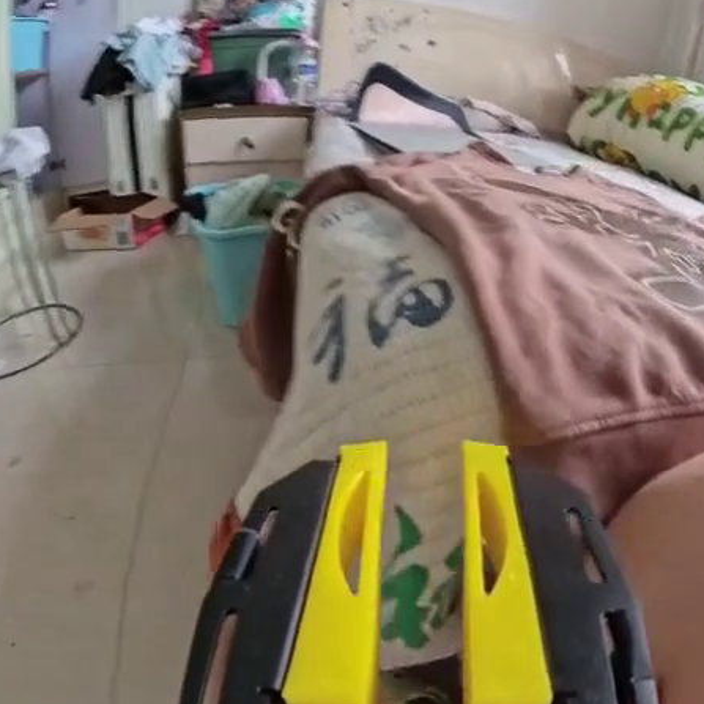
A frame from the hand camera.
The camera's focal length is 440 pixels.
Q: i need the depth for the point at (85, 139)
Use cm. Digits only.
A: 207.1
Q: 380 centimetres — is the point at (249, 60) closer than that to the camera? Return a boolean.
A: true
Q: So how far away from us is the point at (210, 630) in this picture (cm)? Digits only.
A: 6.7
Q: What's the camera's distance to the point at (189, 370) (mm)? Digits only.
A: 1059
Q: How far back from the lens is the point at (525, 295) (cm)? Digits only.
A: 24.2
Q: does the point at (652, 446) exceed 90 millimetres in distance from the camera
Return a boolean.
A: true
